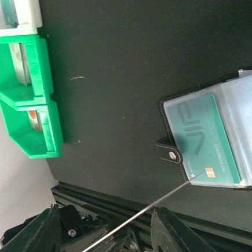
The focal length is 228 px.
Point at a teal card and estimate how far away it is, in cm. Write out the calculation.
Position in the image: (205, 142)
Endpoints: (188, 100), (215, 183)
Span in the image = sqrt((215 - 188)^2 + (183 - 100)^2) = 87 px
Real span: about 8.7 cm
Depth = focal length * real span / span in the image = 228 * 8.7 / 87 = 22.8 cm
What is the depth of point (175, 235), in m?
0.070
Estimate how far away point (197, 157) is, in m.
0.229
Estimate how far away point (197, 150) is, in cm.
22.6
